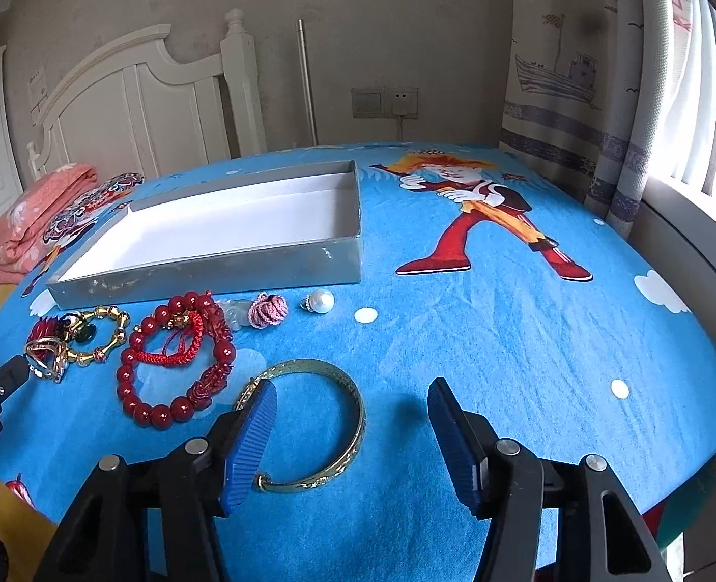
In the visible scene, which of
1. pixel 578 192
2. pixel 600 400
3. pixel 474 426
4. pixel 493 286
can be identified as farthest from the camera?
pixel 578 192

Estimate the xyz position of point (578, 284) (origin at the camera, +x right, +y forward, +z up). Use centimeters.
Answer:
(15.6, 18.3, 0.7)

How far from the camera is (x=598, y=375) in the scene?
124 millimetres

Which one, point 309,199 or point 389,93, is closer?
point 309,199

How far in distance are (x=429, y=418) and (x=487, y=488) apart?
0.059 m

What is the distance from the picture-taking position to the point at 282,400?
0.434ft

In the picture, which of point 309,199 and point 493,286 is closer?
point 493,286

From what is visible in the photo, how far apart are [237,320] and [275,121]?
0.833 metres

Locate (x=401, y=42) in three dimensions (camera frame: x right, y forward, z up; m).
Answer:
(0.114, 0.615, 0.641)

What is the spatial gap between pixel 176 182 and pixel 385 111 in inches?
22.17

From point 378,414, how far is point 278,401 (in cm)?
4.5

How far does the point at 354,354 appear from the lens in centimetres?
15.1

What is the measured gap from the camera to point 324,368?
139 millimetres

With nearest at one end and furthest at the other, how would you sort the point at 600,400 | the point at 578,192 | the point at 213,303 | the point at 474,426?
the point at 474,426, the point at 600,400, the point at 213,303, the point at 578,192

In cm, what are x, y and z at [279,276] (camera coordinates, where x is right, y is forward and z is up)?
(-4.8, 18.8, 0.9)

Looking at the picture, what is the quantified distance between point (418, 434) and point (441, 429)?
2.3cm

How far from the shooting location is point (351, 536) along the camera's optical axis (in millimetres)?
84

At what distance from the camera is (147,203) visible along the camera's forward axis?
0.315m

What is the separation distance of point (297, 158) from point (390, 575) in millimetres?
506

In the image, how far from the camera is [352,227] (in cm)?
24.6

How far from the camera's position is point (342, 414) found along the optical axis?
0.125 m

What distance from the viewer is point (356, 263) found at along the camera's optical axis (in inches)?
7.25

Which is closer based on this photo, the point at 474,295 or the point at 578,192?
the point at 474,295
